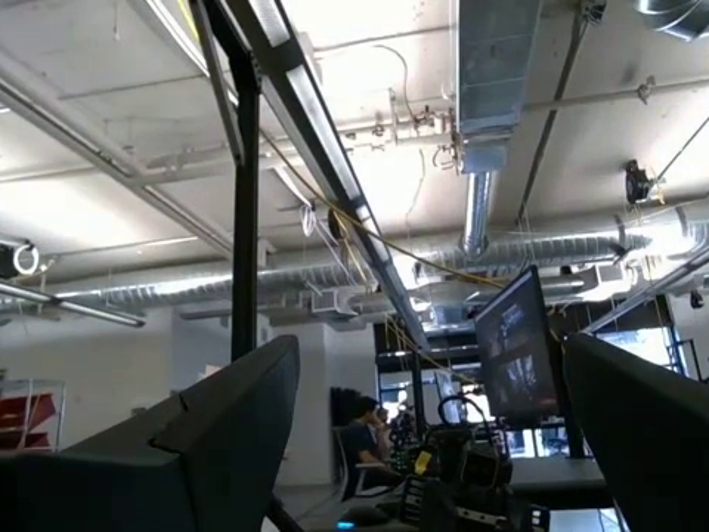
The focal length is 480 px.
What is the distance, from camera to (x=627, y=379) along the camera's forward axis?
7.9cm

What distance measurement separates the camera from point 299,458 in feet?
15.672

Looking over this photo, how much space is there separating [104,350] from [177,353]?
2.292 feet

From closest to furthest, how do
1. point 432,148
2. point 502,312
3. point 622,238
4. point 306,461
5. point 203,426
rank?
point 203,426
point 502,312
point 432,148
point 622,238
point 306,461

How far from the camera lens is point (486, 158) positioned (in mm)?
2609

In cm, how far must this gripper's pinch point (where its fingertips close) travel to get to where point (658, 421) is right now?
4.7

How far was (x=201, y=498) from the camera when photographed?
0.066 m

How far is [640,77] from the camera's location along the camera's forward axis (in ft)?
8.049

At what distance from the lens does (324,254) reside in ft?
13.743

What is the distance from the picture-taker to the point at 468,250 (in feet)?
12.511

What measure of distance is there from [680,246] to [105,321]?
5345 millimetres

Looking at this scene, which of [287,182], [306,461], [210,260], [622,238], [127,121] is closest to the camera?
[127,121]

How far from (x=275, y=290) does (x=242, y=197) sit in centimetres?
360.9

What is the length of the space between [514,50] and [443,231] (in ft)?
7.213

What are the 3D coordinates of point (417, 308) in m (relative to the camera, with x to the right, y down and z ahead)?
(0.652, 0.432, 4.915)

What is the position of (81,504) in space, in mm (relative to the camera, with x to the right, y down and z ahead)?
(-25, 22, 45)

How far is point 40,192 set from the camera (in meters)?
3.337

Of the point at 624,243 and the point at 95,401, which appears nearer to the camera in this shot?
the point at 624,243

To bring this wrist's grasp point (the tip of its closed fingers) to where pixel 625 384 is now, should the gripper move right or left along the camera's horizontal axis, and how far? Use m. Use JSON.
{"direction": "right", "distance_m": 0.028}

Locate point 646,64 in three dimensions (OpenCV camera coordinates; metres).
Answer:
(1.507, -1.042, 2.365)

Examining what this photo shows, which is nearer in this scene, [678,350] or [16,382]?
[678,350]

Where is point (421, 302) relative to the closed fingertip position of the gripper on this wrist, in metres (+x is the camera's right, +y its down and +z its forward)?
(0.648, 0.336, 4.597)

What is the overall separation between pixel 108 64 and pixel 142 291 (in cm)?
250.0

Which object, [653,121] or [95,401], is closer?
[653,121]

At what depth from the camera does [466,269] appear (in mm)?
4005

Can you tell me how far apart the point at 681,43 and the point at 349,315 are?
3397 mm

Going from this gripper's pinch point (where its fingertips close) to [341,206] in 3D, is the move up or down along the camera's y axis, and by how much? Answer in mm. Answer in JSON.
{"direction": "up", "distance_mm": 327}
